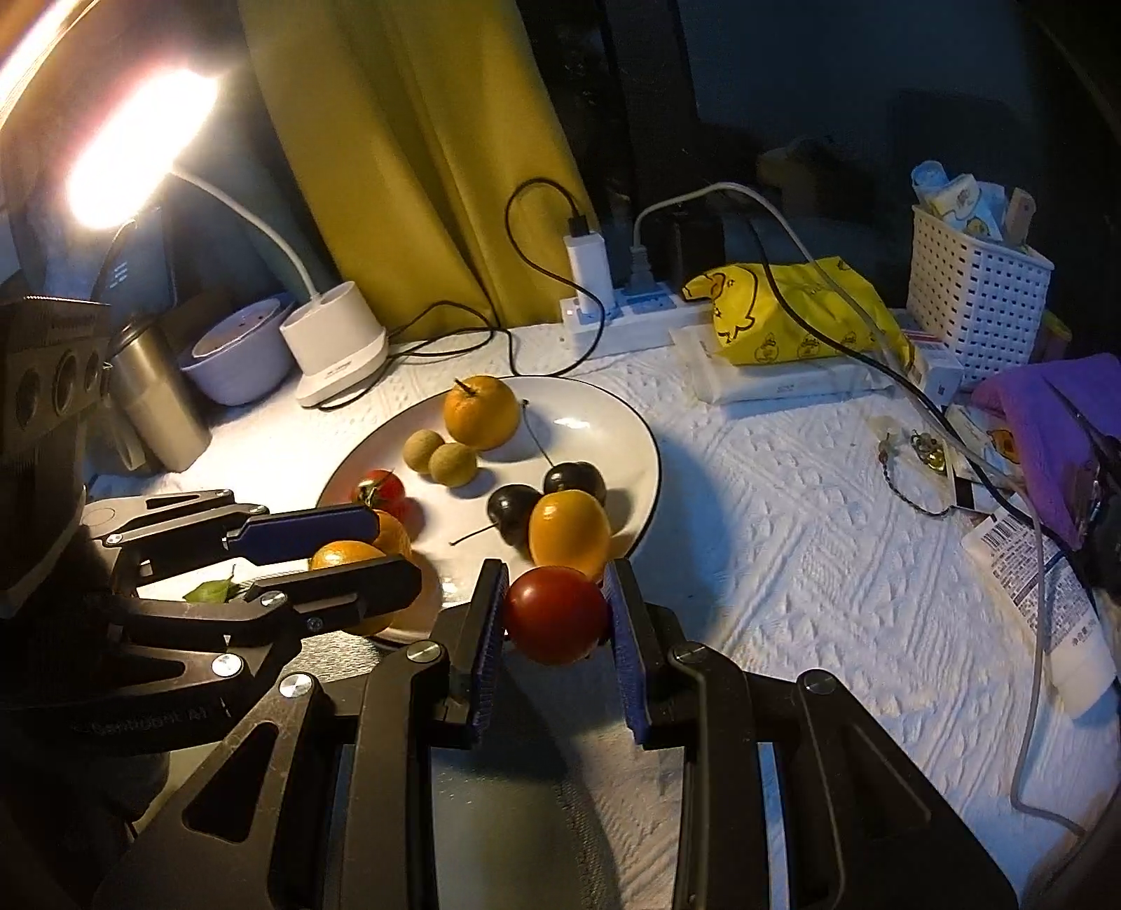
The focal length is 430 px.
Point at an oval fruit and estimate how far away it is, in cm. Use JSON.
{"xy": [569, 529], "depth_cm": 15.5}
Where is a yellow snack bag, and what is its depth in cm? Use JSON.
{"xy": [753, 327], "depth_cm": 22.2}
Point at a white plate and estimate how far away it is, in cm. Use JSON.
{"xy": [578, 421], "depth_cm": 24.0}
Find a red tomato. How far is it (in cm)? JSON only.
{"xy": [554, 614], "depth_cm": 10.1}
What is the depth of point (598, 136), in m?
0.304
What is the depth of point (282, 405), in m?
0.369
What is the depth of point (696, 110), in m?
0.262
